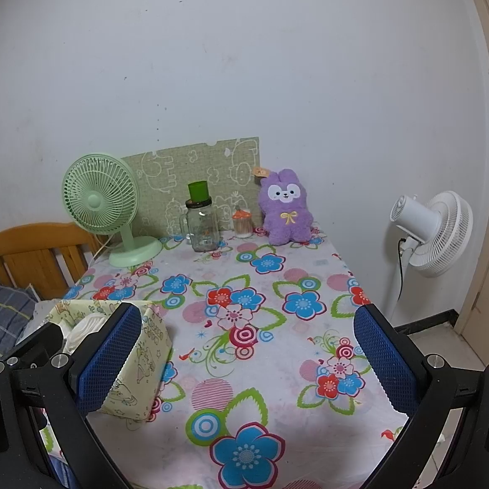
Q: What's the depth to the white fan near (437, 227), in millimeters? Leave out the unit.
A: 618
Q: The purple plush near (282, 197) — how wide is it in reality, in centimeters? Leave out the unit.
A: 11.8
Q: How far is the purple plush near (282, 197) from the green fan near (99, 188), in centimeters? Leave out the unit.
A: 47.1
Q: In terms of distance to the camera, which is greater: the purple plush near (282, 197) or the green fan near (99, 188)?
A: purple plush
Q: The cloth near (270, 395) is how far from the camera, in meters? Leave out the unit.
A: 0.286
